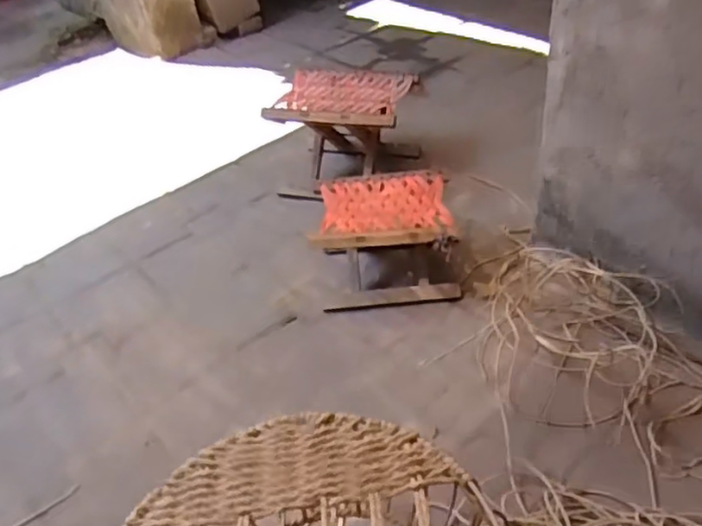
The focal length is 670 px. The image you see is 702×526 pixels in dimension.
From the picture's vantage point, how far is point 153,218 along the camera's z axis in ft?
5.79

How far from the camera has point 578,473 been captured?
1017 mm

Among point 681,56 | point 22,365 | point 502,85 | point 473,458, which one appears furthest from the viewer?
point 502,85

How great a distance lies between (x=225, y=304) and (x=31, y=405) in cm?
41.2

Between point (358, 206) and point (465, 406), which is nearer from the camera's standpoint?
point (465, 406)

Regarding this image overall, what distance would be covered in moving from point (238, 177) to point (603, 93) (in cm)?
107.8

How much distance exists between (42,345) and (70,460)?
0.34m

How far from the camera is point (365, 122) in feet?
5.12

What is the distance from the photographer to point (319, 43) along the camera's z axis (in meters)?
2.63

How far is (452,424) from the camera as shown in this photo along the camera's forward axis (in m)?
1.13

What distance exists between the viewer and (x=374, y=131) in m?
1.71

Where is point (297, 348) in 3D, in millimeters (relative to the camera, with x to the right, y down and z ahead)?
(-105, 169, 1317)

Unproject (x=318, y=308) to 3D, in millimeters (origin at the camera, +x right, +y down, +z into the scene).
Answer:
(-67, 96, 1386)

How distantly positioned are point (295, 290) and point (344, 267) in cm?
11.7

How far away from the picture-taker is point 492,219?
5.345ft

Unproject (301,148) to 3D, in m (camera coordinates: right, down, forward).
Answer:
(-0.139, -0.326, 1.950)

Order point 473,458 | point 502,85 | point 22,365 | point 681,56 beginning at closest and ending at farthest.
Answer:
1. point 681,56
2. point 473,458
3. point 22,365
4. point 502,85

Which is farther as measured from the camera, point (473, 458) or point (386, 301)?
point (386, 301)

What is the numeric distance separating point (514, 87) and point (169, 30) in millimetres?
1287

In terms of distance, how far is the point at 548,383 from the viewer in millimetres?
1174

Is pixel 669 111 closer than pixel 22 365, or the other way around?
pixel 669 111

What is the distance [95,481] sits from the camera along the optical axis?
1.10m

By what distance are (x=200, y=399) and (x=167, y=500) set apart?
0.76 metres
